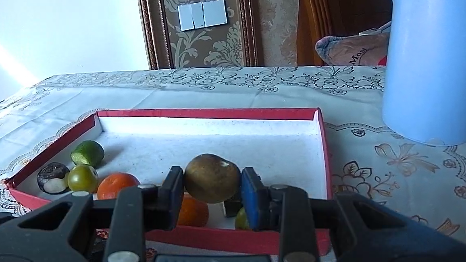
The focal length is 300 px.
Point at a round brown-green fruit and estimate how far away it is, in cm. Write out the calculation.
Position in the image: (212, 178)
Opposite edges: (201, 201), (221, 157)
Size in pixels = √((221 − 201)² + (201 − 157)²) = 48 px
Physical size ≈ 2.3 cm
Distance from the camera = focal length × physical size ÷ size in pixels = 300 × 2.3 ÷ 48 = 14.4 cm
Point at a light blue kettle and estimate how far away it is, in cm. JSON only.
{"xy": [438, 78], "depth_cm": 27.3}
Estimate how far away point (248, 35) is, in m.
1.14
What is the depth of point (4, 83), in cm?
90.8
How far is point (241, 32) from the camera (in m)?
1.12
